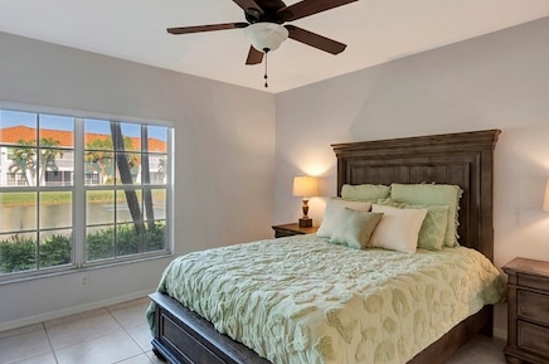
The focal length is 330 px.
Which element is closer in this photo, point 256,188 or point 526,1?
point 526,1

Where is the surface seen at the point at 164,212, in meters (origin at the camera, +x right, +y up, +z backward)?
(-1.38, -0.38, -4.18)

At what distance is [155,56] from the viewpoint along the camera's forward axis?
362cm

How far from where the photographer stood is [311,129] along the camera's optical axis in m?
4.61

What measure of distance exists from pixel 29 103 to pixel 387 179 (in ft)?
12.1

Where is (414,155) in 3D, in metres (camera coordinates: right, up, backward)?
(1.50, 0.28, -3.40)

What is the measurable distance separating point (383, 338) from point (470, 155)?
211 centimetres

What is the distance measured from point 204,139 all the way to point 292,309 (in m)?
3.19

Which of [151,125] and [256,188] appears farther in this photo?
[256,188]

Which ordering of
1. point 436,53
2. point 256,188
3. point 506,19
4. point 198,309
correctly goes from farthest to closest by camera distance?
point 256,188, point 436,53, point 506,19, point 198,309

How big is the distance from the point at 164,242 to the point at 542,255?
393 centimetres

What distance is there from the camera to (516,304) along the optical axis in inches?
92.5

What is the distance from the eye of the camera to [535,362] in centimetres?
226

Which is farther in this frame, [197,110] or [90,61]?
[197,110]

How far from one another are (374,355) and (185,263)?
4.88 ft

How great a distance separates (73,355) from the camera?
2669 mm

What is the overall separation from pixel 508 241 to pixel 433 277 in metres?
1.18

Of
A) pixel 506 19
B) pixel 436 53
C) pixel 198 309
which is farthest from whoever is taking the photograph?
pixel 436 53

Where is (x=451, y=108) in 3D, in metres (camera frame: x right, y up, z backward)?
(1.77, 0.73, -3.16)

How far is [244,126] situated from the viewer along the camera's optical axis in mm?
4831

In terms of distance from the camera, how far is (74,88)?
346cm

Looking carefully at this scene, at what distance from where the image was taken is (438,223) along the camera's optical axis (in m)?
2.81

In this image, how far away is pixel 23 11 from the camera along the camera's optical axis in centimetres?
271
